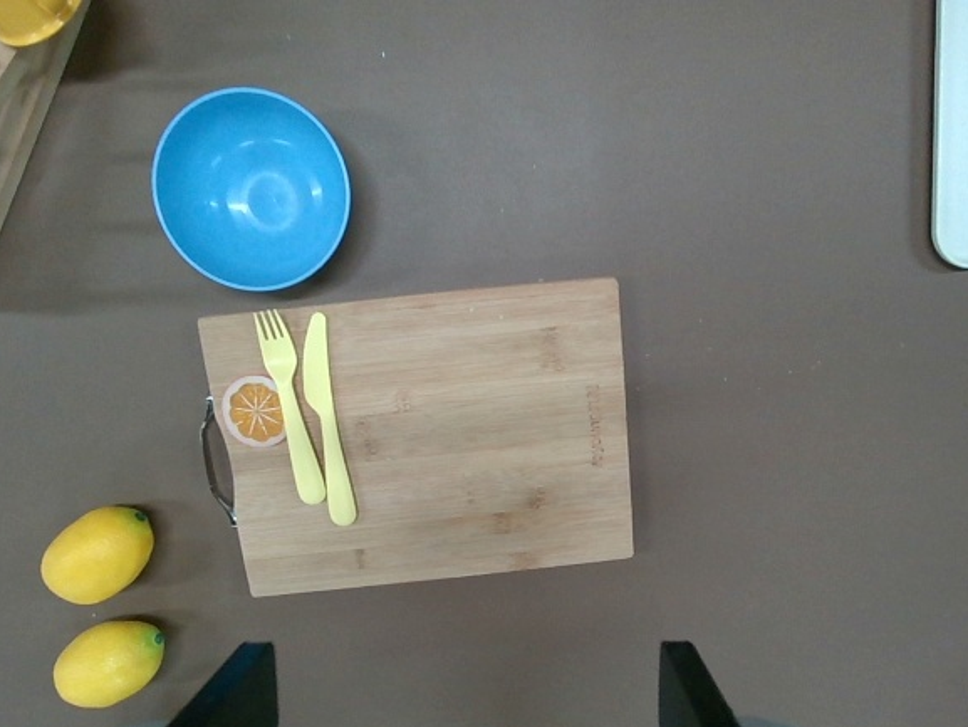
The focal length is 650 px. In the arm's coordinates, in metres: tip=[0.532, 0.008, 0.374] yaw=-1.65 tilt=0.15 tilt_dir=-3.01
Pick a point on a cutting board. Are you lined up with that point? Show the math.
Cutting board: pixel (480, 398)
Going straight down, the gripper lands at: (481, 380)
Offset right in the image ≈ -0.002 m
Offset up in the image ≈ -0.014 m
Image right, in the arm's axes = (cos(yaw), sin(yaw)) = (cos(-1.65), sin(-1.65)) = (-0.079, -0.997)
Image up, in the arm's axes = (-sin(yaw), cos(yaw)) = (0.997, -0.079)
Move = offset right × image right + offset up × image up = -0.002 × (-0.079, -0.997) + (-0.014) × (0.997, -0.079) = (-0.014, 0.003) m
Goal = tip + move = (0.532, 0.008) + (-0.014, 0.003) = (0.518, 0.011) m
Distance to move = √((-0.014)² + 0.003²) = 0.014 m
Lined up (within 0.02 m)? 0.014 < 0.02, so yes
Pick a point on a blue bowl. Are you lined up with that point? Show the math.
Blue bowl: pixel (249, 177)
Going straight down, the gripper lands at: (481, 380)
Offset right in the image ≈ -0.168 m
Offset up in the image ≈ 0.158 m
Image right, in the arm's axes = (cos(yaw), sin(yaw)) = (cos(-1.65), sin(-1.65)) = (-0.079, -0.997)
Image up, in the arm's axes = (-sin(yaw), cos(yaw)) = (0.997, -0.079)
Move = offset right × image right + offset up × image up = -0.168 × (-0.079, -0.997) + 0.158 × (0.997, -0.079) = (0.171, 0.155) m
Goal = tip + move = (0.532, 0.008) + (0.171, 0.155) = (0.703, 0.163) m
Distance to move = √(0.171² + 0.155²) = 0.231 m
Lined up (within 0.02 m)? 0.231 ≥ 0.02, so no
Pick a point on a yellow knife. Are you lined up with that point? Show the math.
Yellow knife: pixel (316, 345)
Going straight down, the gripper lands at: (481, 380)
Offset right in the image ≈ -0.128 m
Offset up in the image ≈ 0.033 m
Image right, in the arm's axes = (cos(yaw), sin(yaw)) = (cos(-1.65), sin(-1.65)) = (-0.079, -0.997)
Image up, in the arm's axes = (-sin(yaw), cos(yaw)) = (0.997, -0.079)
Move = offset right × image right + offset up × image up = -0.128 × (-0.079, -0.997) + 0.033 × (0.997, -0.079) = (0.043, 0.125) m
Goal = tip + move = (0.532, 0.008) + (0.043, 0.125) = (0.575, 0.133) m
Distance to move = √(0.043² + 0.125²) = 0.132 m
Lined up (within 0.02 m)? 0.132 ≥ 0.02, so no
